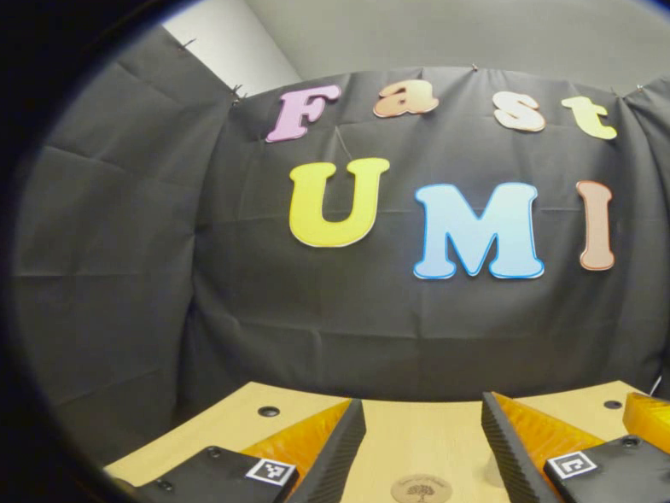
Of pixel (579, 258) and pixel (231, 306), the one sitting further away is pixel (231, 306).
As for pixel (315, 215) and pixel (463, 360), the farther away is pixel (315, 215).
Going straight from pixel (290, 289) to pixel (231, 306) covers 0.204 m.
